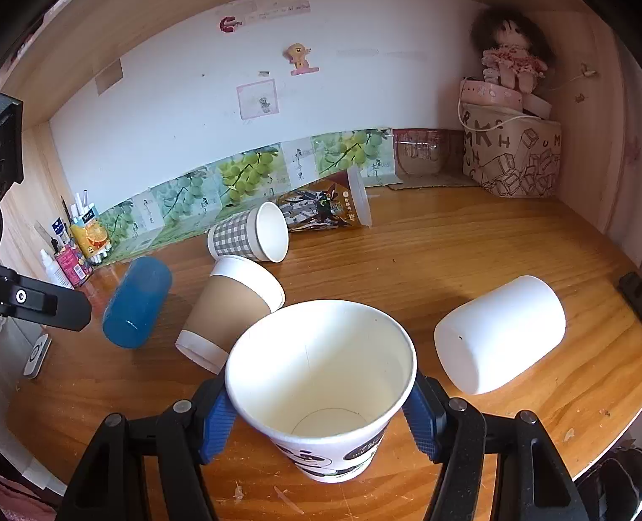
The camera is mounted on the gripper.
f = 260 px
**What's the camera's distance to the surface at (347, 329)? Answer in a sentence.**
The surface at (347, 329) lies at roughly 10.9 centimetres from the camera.

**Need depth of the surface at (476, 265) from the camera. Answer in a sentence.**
The surface at (476, 265) appears at a camera distance of 24.7 centimetres.

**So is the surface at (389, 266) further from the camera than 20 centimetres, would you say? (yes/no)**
yes

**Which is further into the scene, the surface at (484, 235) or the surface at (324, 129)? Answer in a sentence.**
Of the surface at (484, 235) and the surface at (324, 129), the camera is farther from the surface at (324, 129).

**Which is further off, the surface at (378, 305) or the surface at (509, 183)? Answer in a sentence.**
Between the surface at (378, 305) and the surface at (509, 183), the object deeper in the scene is the surface at (509, 183).

